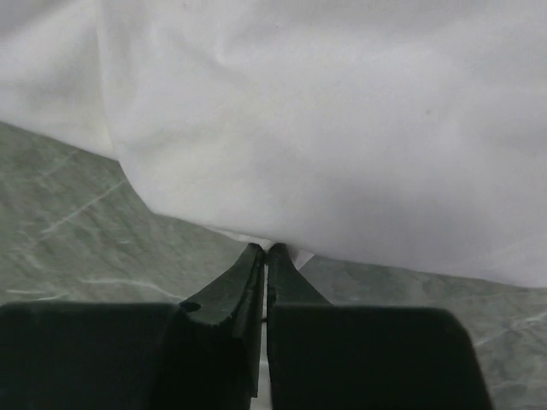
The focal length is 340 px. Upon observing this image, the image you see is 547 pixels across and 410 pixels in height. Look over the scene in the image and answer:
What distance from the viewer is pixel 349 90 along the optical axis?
11.5 centimetres

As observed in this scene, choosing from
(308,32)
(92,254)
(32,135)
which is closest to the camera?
(308,32)

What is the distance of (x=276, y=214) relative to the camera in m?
0.119

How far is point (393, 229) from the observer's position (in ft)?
0.391

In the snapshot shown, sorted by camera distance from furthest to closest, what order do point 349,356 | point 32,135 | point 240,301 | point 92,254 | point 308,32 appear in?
point 92,254 → point 32,135 → point 308,32 → point 240,301 → point 349,356

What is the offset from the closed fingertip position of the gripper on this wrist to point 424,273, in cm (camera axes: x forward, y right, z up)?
(0.8, 7.3, -1.5)

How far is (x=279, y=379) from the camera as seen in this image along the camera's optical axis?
3.0 centimetres

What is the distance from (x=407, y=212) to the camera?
118mm

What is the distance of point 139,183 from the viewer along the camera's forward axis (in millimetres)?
125

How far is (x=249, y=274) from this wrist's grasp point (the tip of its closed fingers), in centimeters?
5.0

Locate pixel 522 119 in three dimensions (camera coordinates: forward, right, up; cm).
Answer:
(11.5, 8.4, 2.9)

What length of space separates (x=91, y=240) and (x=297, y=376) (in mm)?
179

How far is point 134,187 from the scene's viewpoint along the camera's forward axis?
0.417 ft

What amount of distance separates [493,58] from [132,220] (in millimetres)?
167

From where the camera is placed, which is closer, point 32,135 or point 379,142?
point 379,142

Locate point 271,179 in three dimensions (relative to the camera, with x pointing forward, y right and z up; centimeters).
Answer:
(11.7, -0.3, 0.8)

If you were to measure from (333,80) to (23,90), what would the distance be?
0.365 feet

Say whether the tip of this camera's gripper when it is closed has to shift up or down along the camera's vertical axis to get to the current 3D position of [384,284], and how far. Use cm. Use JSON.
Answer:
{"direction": "down", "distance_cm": 2.1}

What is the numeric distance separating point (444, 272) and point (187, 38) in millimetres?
125

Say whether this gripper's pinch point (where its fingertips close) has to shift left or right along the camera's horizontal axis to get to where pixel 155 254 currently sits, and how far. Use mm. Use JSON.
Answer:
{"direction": "left", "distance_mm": 60}

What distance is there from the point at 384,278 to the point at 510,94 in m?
0.092

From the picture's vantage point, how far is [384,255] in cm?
12.2

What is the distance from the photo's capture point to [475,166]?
0.116 meters

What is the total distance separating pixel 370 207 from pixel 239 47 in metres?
0.072

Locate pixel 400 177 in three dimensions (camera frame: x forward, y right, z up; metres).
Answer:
(0.117, 0.042, 0.009)

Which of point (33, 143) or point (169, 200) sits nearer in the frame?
point (169, 200)

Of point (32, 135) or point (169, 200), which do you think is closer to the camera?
point (169, 200)
